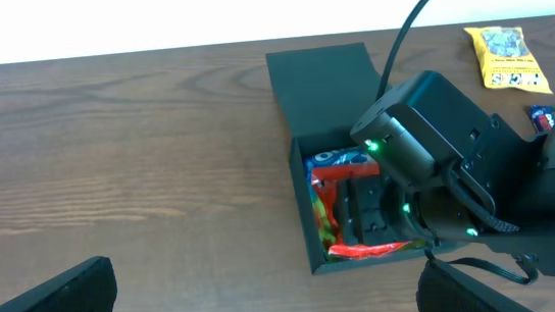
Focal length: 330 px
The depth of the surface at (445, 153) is 198 mm.
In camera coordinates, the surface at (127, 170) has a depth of 525 mm.
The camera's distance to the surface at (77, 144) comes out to 544 mm.
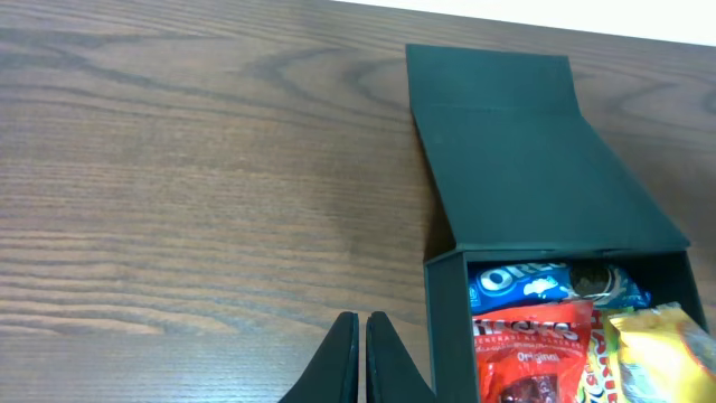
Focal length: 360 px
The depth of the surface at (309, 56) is 383 mm.
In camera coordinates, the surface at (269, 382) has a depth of 293 mm.
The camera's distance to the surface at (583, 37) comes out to 451 mm.
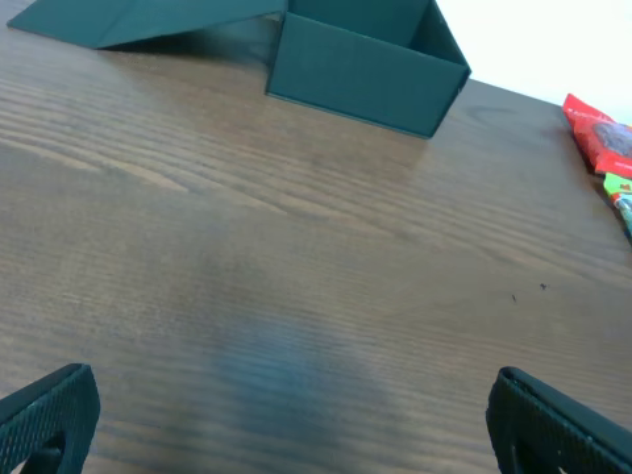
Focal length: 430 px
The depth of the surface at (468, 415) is 257 mm.
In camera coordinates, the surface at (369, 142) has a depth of 419 mm.
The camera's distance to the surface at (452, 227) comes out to 372 mm.
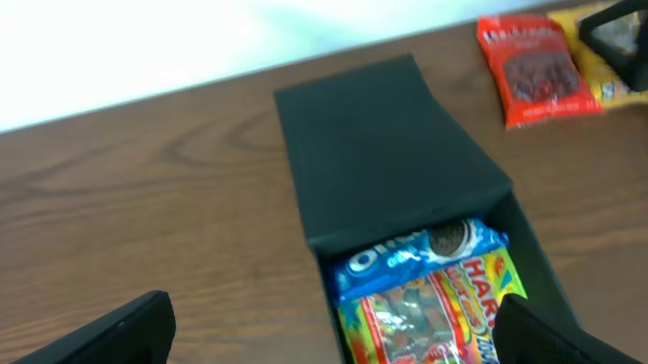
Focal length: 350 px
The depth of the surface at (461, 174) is 346 mm.
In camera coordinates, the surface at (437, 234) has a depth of 344 mm.
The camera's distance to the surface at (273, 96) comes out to 483 mm.
